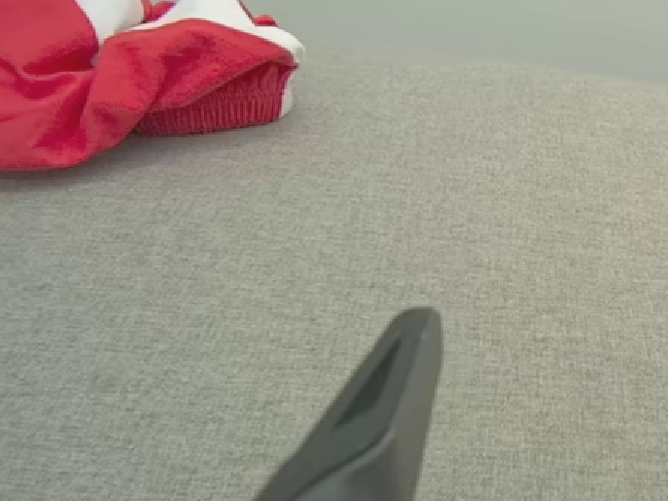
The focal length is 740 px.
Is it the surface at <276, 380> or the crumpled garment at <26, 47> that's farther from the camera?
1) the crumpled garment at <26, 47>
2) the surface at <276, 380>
1) the crumpled garment at <26, 47>
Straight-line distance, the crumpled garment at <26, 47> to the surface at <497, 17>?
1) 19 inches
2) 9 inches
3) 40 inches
1) 19 inches
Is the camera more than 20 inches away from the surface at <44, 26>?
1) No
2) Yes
1) No
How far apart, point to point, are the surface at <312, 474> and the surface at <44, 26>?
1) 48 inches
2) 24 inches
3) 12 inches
3) 12 inches
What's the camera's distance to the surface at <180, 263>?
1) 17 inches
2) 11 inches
2) 11 inches
